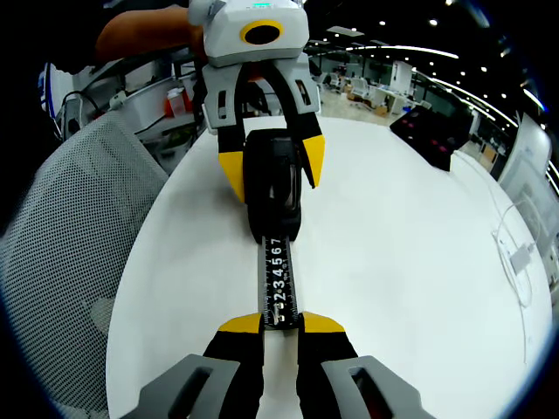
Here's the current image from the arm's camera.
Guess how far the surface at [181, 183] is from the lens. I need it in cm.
24.3 cm
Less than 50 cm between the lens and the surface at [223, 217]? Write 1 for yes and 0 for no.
1
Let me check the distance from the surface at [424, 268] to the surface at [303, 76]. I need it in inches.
8.5 in
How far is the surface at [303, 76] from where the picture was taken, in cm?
12.1 cm
